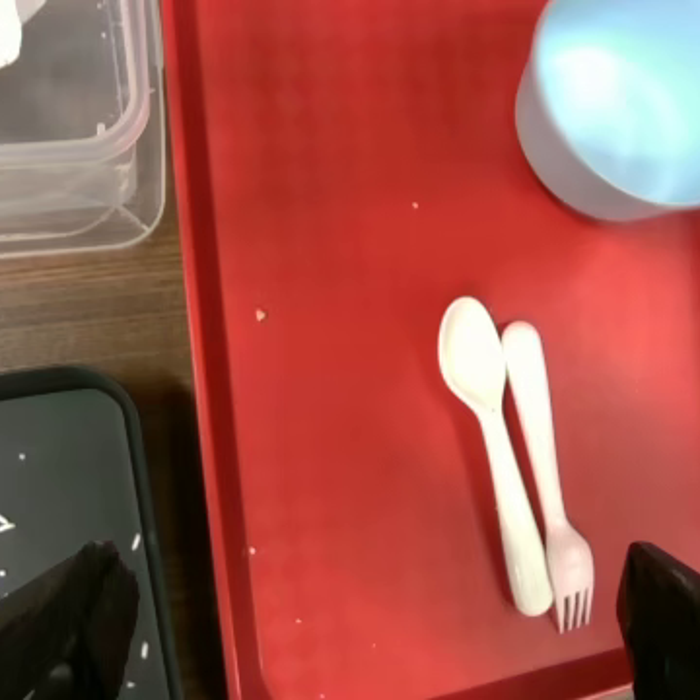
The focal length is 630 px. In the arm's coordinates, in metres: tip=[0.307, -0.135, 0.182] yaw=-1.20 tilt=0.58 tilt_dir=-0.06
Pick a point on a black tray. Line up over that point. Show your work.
Black tray: pixel (47, 420)
Going straight down, the gripper lands at: (261, 453)
Offset right in the picture: about -0.087 m
Offset up in the picture: about 0.013 m
Picture right, in the arm's axes = (cos(yaw), sin(yaw)) = (cos(-1.20), sin(-1.20)) = (0.362, -0.932)
Picture up, in the arm's axes = (-sin(yaw), cos(yaw)) = (0.932, 0.362)
Move = offset right * picture right + offset up * picture up = -0.087 * (0.362, -0.932) + 0.013 * (0.932, 0.362) = (-0.019, 0.086) m
Target = tip + move = (0.307, -0.135) + (-0.019, 0.086) = (0.288, -0.049) m
Distance to move = sqrt((-0.019)^2 + 0.086^2) = 0.088 m
Lined up to begin with (within 0.02 m)? 0.088 >= 0.02, so no
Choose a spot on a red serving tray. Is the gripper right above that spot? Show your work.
Red serving tray: pixel (366, 207)
Going straight down, the gripper lands at: (261, 453)
Offset right in the picture: about 0.045 m
Offset up in the picture: about 0.113 m
Picture right, in the arm's axes = (cos(yaw), sin(yaw)) = (cos(-1.20), sin(-1.20)) = (0.362, -0.932)
Picture up, in the arm's axes = (-sin(yaw), cos(yaw)) = (0.932, 0.362)
Move = offset right * picture right + offset up * picture up = 0.045 * (0.362, -0.932) + 0.113 * (0.932, 0.362) = (0.122, -0.001) m
Target = tip + move = (0.307, -0.135) + (0.122, -0.001) = (0.429, -0.136) m
Distance to move = sqrt(0.122^2 + (-0.001)^2) = 0.122 m
Lined up (within 0.02 m)? 0.122 >= 0.02, so no
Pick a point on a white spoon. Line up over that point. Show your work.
White spoon: pixel (469, 347)
Going straight down, the gripper lands at: (261, 453)
Offset right in the picture: about 0.094 m
Offset up in the picture: about 0.049 m
Picture right, in the arm's axes = (cos(yaw), sin(yaw)) = (cos(-1.20), sin(-1.20)) = (0.362, -0.932)
Picture up, in the arm's axes = (-sin(yaw), cos(yaw)) = (0.932, 0.362)
Move = offset right * picture right + offset up * picture up = 0.094 * (0.362, -0.932) + 0.049 * (0.932, 0.362) = (0.080, -0.070) m
Target = tip + move = (0.307, -0.135) + (0.080, -0.070) = (0.387, -0.205) m
Distance to move = sqrt(0.080^2 + (-0.070)^2) = 0.106 m
Lined up to begin with (within 0.02 m)? 0.106 >= 0.02, so no
